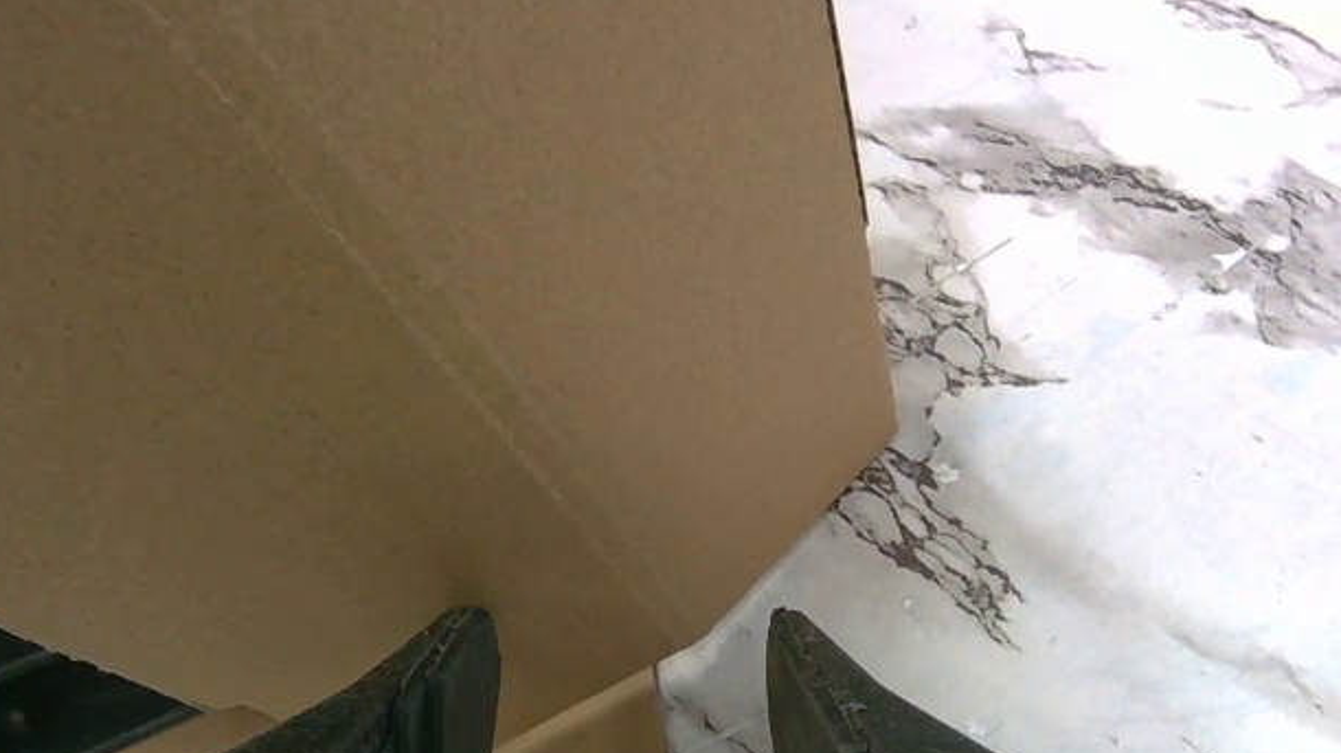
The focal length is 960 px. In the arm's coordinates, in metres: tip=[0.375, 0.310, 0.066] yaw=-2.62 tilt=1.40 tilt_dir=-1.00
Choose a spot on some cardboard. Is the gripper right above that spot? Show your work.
Cardboard: pixel (303, 299)
Going straight down, the gripper lands at: (710, 720)
Offset right in the picture ≈ -0.012 m
Offset up in the picture ≈ 0.011 m
Picture right, in the arm's axes = (cos(yaw), sin(yaw)) = (cos(-2.62), sin(-2.62)) = (-0.867, -0.498)
Picture up, in the arm's axes = (-sin(yaw), cos(yaw)) = (0.498, -0.867)
Move = offset right × picture right + offset up × picture up = -0.012 × (-0.867, -0.498) + 0.011 × (0.498, -0.867) = (0.016, -0.004) m
Target = tip + move = (0.375, 0.310) + (0.016, -0.004) = (0.391, 0.306) m
Distance to move = √(0.016² + (-0.004)²) = 0.016 m
Lined up (within 0.02 m)? 0.016 < 0.02, so yes
